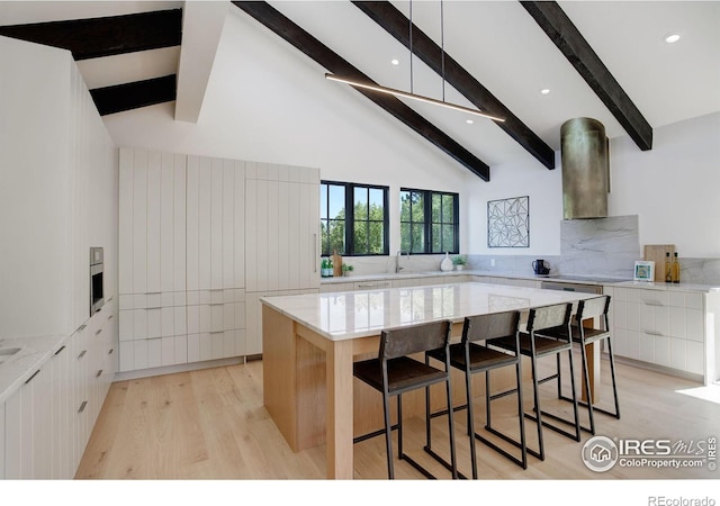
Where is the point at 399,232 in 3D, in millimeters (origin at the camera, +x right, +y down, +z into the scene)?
(637, -332, 5859)

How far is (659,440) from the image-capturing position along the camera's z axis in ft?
8.08

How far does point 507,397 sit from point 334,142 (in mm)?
3905

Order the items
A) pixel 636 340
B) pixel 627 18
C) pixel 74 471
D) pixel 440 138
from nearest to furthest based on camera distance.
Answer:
pixel 74 471 < pixel 627 18 < pixel 636 340 < pixel 440 138

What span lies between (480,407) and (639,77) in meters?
3.56

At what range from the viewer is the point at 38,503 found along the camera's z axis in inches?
51.6

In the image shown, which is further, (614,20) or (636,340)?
(636,340)

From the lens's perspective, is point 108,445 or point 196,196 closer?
point 108,445

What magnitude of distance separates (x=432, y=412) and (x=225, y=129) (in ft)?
12.8

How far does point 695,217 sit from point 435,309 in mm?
3484

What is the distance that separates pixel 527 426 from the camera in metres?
2.68

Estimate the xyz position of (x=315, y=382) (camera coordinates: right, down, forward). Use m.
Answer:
(-0.29, 0.86, 2.43)

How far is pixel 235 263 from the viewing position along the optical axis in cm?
402

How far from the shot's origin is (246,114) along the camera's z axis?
4633 mm

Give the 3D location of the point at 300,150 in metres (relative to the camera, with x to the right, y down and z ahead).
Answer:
(-0.81, -1.41, 5.02)

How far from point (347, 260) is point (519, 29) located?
3387 millimetres

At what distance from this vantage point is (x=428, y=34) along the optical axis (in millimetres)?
3955

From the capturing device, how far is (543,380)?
9.32 feet

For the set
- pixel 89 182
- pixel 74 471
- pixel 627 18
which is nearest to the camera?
pixel 74 471

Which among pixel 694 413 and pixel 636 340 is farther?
pixel 636 340

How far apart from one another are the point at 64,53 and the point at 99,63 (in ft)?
3.71

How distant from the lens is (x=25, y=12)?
208cm

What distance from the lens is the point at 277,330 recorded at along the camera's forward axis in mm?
2615
